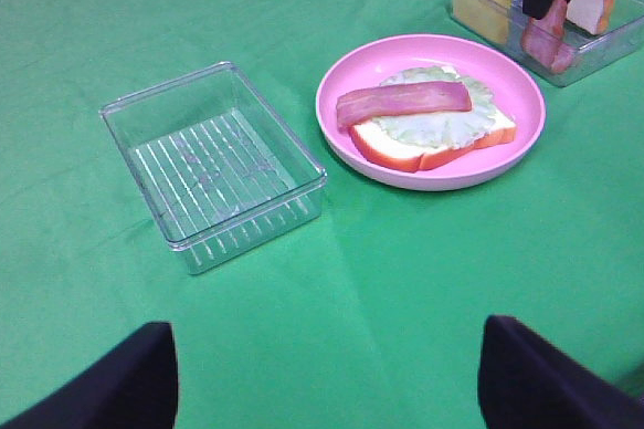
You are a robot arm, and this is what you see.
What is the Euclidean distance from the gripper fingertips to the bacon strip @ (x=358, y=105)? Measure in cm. 41.9 cm
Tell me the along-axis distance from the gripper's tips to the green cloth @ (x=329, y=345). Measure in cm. 22.7 cm
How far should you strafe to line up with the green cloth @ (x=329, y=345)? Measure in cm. Right 0.6 cm
